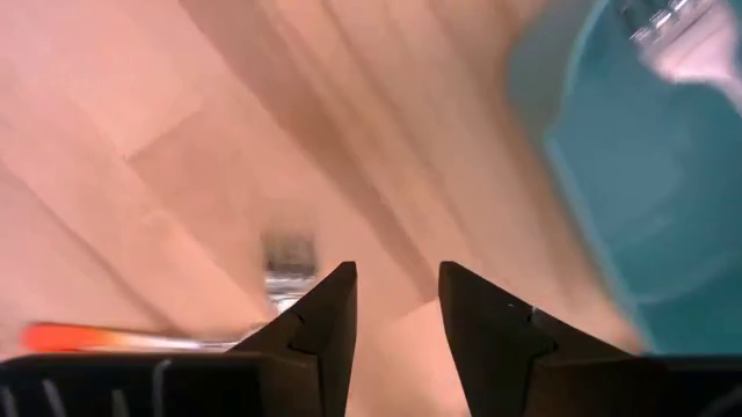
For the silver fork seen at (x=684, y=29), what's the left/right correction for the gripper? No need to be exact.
0.13 meters to the right
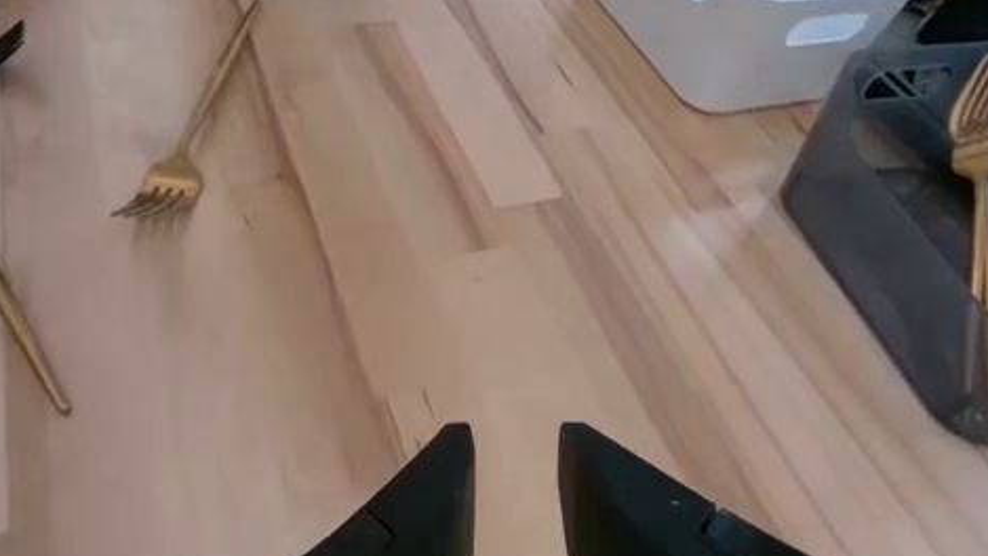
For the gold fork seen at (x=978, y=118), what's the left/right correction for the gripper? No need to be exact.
0.27 meters to the right
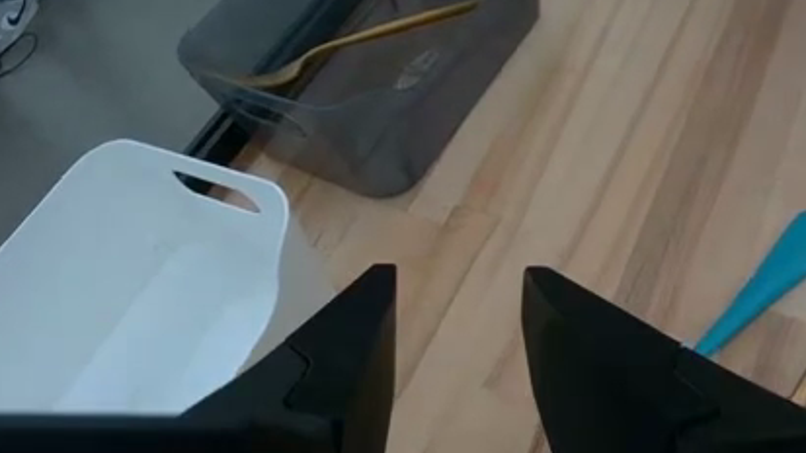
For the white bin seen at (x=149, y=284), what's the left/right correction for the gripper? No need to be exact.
0.16 meters to the left
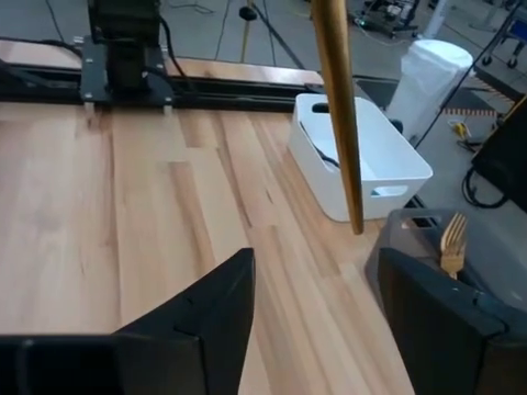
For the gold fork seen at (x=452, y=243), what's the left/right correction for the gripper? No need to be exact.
0.18 meters to the right
